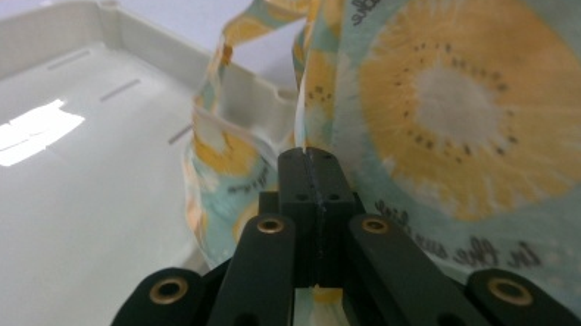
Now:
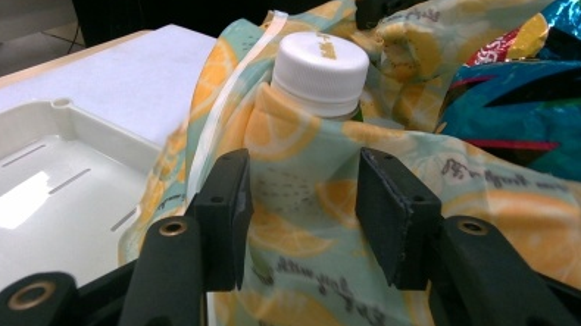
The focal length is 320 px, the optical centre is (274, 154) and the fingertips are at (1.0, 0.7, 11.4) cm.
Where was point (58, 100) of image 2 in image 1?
[105, 0]
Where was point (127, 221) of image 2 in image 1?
[184, 134]
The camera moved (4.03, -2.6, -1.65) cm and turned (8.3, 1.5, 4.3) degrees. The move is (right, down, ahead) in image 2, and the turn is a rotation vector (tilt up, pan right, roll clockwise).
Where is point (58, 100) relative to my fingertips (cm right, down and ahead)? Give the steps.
Match in image 1: (105, 0)
Lens distortion: small
Corrected for the turn = (105, 0) rotated by (-8.3, -1.5, -4.3) degrees = (95, 65)
Disparity in x = 95 - 58 = 37 px
Pixels from centre = 95 - 274 = -179 px
Depth = (focal length * move right - pixels from centre * move ahead) / disparity = (320 * 4.03 - (-179) * (-1.65)) / 37 = (1289.6 - 295.35) / 37 = 994.25 / 37 = 26.9 cm
Right of the camera: about -18.3 cm
Down from the camera: about -4.6 cm
Offset = (right, down, depth) - fingertips = (-18.3, -4.6, 26.9) - (1.0, 0.7, 11.4) = (-19.3, -5.3, 15.5) cm
Between the fingers? no
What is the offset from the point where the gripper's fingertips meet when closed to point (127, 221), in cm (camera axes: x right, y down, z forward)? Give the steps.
Match in image 1: (184, 134)
Lens distortion: small
Corrected for the turn = (184, 134) rotated by (-8.3, -1.5, -4.3) degrees = (175, 188)
Disparity in x = 175 - 127 = 48 px
Pixels from centre = 175 - 274 = -99 px
Depth = (focal length * move right - pixels from centre * move ahead) / disparity = (320 * 4.03 - (-99) * (-1.65)) / 48 = (1289.6 - 163.35) / 48 = 1126.25 / 48 = 23.5 cm
Right of the camera = (x - centre x) * depth / focal length = (127 - 274) * 23.5 / 320 = -10.8 cm
Down from the camera = (y - centre y) * depth / focal length = (221 - 154) * 23.5 / 320 = 4.9 cm
Offset = (right, down, depth) - fingertips = (-10.8, 4.9, 23.5) - (1.0, 0.7, 11.4) = (-11.8, 4.2, 12.1) cm
Between the fingers? no
